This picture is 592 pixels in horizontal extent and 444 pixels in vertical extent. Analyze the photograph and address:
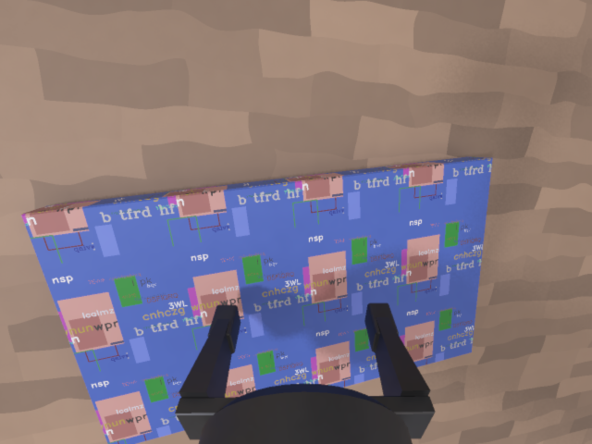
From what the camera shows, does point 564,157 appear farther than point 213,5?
Yes

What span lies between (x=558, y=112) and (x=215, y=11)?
0.797ft

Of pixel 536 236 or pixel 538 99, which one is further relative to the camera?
pixel 536 236

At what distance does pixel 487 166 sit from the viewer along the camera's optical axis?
0.581 ft

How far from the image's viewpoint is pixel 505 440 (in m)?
0.30

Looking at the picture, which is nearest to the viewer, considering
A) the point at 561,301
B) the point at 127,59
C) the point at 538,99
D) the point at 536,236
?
the point at 127,59

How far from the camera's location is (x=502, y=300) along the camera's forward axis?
0.24 metres

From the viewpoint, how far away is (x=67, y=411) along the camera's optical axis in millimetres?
179

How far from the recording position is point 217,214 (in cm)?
14.7

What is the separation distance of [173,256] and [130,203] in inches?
1.34

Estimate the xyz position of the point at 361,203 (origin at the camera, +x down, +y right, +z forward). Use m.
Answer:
(-0.011, 0.039, 0.164)

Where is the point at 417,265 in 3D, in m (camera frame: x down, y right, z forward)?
(0.029, 0.081, 0.185)

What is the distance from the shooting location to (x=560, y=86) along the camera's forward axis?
19.8 cm

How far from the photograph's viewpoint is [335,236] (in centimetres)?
16.6

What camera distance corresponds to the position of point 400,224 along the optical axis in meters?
0.17

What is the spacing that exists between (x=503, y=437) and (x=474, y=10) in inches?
15.56

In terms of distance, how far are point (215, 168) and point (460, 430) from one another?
0.34 meters
